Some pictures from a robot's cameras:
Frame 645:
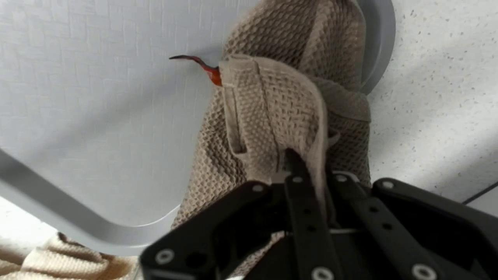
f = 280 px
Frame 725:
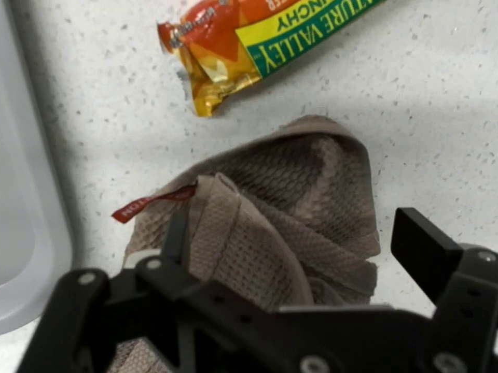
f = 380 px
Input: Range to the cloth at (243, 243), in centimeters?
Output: approx. 17.0 cm
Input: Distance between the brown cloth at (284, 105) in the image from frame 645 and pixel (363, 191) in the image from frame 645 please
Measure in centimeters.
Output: approx. 6.0 cm
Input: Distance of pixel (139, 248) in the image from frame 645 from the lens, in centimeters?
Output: approx. 25.0 cm
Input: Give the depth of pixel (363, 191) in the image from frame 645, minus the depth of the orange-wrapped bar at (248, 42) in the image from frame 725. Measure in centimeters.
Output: -3.8 cm
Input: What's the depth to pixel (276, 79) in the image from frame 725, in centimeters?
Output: approx. 19.1 cm
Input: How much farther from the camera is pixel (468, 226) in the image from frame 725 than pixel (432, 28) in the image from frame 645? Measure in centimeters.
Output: 3.9 cm
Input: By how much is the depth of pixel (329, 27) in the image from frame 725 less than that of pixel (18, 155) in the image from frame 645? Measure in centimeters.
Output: 4.8 cm
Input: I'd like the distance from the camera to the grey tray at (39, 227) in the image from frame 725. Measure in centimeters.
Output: approx. 18.4 cm
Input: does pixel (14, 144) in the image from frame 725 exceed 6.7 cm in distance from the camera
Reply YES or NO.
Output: YES
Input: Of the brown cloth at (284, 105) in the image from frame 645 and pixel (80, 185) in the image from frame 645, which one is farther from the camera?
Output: pixel (80, 185) in the image from frame 645
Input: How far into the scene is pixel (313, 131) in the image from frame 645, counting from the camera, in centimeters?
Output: approx. 14.4 cm
